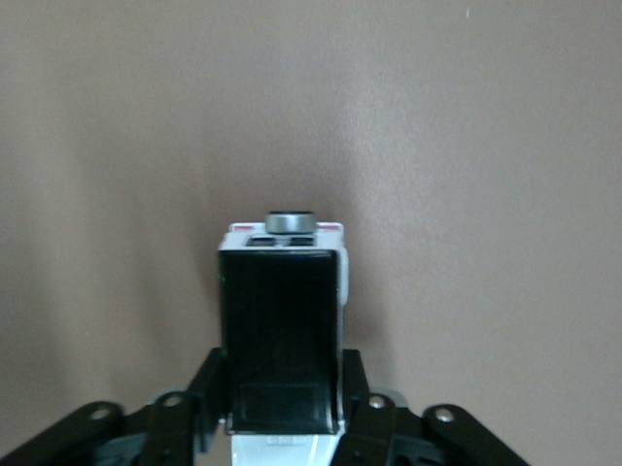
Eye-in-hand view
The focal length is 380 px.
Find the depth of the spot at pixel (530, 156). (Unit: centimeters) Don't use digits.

Eighteen centimetres.

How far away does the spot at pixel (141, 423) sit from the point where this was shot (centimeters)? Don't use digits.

Eleven centimetres.

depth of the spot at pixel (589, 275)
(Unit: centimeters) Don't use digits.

Eighteen centimetres.

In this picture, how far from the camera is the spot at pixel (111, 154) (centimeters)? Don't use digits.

Eighteen centimetres.

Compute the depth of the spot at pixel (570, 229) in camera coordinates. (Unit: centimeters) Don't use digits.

Eighteen centimetres.

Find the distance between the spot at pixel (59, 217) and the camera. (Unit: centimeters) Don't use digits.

Eighteen centimetres.

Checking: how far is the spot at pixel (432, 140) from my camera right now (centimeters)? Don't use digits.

Eighteen centimetres.

